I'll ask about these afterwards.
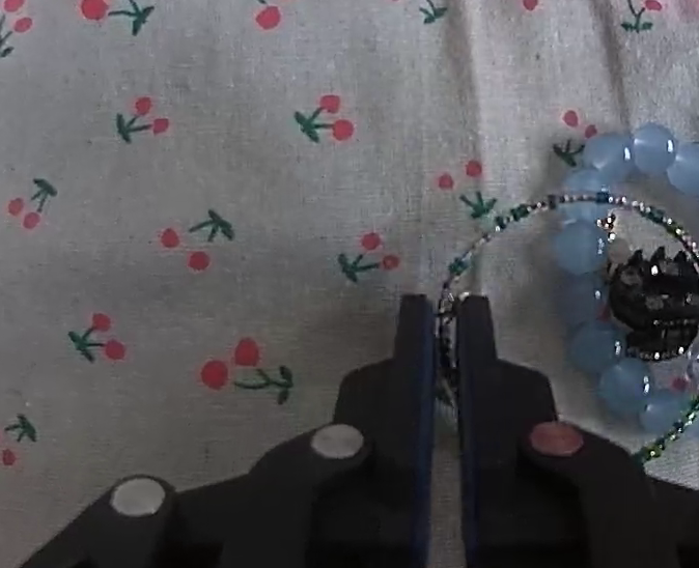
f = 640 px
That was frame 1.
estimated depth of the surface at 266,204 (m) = 0.128
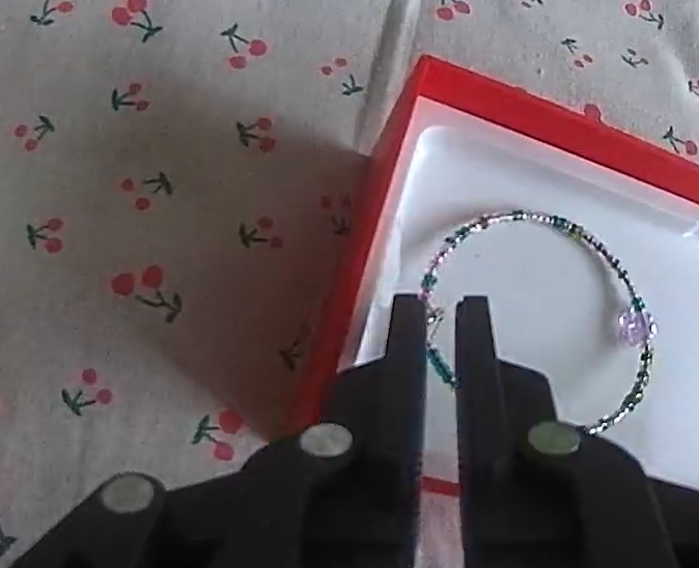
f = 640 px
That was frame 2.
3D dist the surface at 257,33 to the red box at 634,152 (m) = 0.119
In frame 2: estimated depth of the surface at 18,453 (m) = 0.140
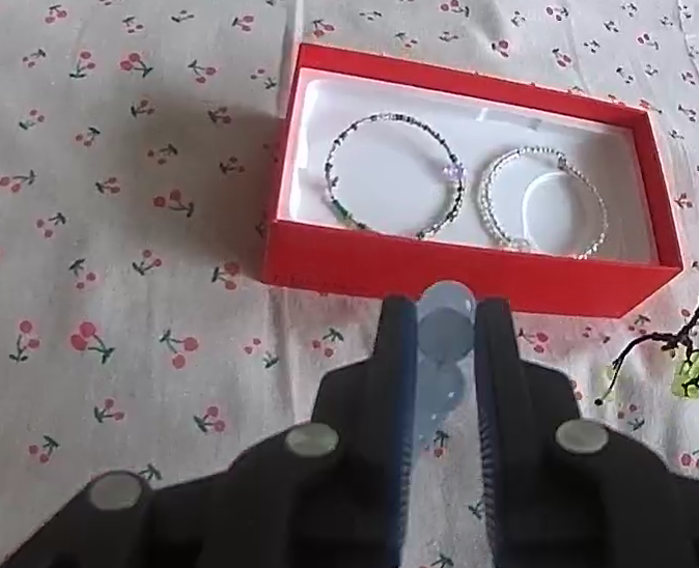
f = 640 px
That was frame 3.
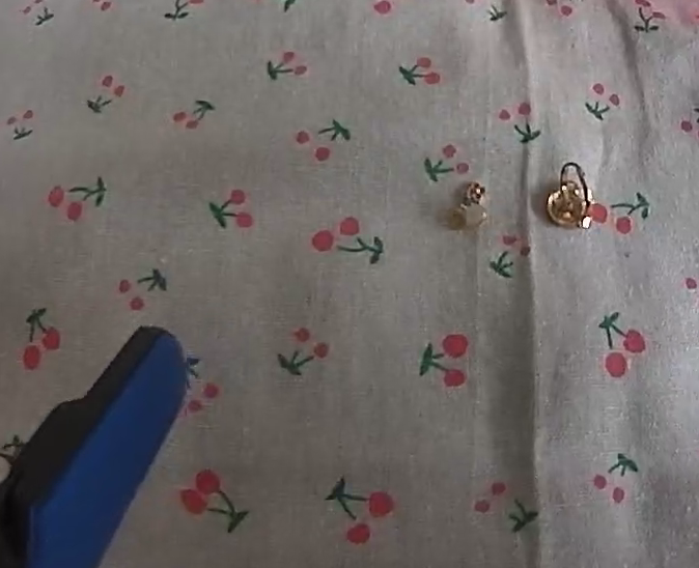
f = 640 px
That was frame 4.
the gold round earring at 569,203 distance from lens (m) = 0.167
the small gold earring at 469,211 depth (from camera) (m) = 0.167
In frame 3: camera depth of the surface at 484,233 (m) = 0.268
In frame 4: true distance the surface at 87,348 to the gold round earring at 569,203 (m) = 0.137
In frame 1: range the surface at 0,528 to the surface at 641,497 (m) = 0.130
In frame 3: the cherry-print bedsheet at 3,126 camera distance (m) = 0.278
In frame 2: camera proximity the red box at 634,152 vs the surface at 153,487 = surface at 153,487
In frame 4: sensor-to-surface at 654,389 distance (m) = 0.149
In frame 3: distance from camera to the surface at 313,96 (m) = 0.271
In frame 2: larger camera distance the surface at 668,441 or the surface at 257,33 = surface at 257,33
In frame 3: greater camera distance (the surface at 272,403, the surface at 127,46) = surface at 127,46
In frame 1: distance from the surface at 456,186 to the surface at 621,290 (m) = 0.042
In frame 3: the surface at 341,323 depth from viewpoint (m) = 0.272
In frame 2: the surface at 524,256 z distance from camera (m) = 0.148
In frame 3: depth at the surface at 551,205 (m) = 0.282
